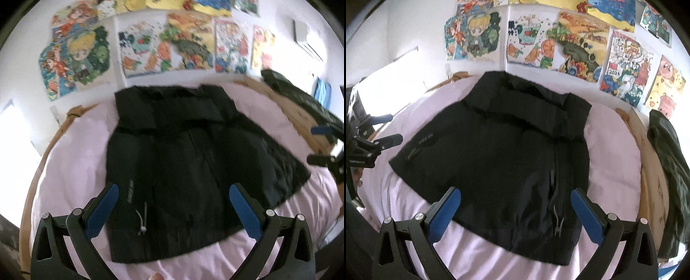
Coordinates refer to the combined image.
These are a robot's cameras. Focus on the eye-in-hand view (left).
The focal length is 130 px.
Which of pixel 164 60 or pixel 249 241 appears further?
pixel 164 60

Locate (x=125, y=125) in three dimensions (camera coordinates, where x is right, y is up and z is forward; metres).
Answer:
(-0.148, 0.062, 0.391)

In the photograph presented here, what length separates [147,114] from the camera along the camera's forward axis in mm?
410

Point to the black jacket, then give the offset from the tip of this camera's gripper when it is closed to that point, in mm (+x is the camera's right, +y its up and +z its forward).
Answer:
(182, 159), offset (25, -2, 191)

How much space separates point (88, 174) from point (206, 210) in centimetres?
28.3

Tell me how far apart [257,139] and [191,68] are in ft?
1.787

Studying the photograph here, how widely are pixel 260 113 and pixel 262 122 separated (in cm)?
4.7

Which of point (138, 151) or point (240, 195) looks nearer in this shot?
point (240, 195)

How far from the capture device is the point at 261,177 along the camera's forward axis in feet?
0.791

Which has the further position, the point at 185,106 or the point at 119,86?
the point at 119,86

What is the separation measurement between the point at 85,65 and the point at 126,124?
1.570 ft

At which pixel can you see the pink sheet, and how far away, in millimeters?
[71,163], 276 millimeters

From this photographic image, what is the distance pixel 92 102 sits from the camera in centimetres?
62.4

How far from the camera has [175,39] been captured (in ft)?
1.709

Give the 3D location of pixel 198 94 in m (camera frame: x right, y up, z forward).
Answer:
(0.107, 0.212, 0.518)

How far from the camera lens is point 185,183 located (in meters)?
0.271

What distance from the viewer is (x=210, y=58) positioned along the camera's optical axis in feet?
2.048

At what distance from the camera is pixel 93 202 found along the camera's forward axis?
0.075 meters

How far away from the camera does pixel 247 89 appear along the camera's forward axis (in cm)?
55.9
